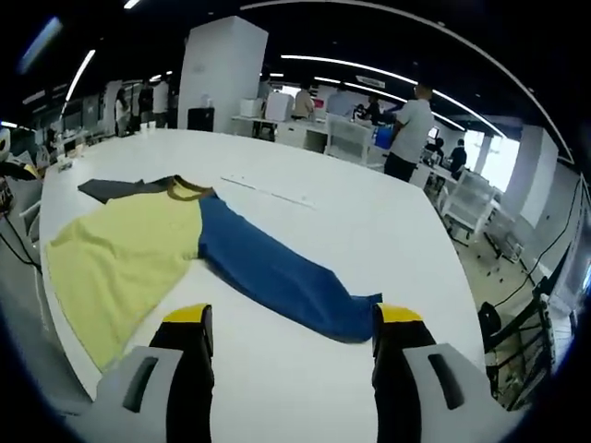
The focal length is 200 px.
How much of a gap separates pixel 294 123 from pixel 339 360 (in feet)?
8.512

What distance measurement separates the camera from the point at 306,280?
0.284 m

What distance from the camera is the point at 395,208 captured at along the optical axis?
0.569 meters

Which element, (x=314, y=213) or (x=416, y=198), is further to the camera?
(x=416, y=198)

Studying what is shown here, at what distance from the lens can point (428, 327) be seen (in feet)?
0.720

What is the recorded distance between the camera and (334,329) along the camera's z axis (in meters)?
0.217

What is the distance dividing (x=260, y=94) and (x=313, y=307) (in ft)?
12.769

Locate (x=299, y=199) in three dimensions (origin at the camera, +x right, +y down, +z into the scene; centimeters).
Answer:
(1.8, -5.8, 50.5)

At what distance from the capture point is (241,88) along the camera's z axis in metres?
2.599

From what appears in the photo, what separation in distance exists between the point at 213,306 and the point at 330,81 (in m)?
6.502

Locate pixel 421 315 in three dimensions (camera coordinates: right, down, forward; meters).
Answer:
(0.210, 0.152, 0.241)

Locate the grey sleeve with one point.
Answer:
[119, 189]

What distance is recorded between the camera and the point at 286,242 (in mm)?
354

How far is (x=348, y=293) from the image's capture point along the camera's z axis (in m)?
0.262

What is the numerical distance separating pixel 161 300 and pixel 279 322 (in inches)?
6.39

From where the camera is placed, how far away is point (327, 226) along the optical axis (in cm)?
41.9

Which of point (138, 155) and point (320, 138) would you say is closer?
point (138, 155)

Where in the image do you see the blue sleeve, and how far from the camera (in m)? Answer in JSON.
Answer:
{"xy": [277, 273], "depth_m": 0.284}

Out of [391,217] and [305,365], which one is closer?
[305,365]
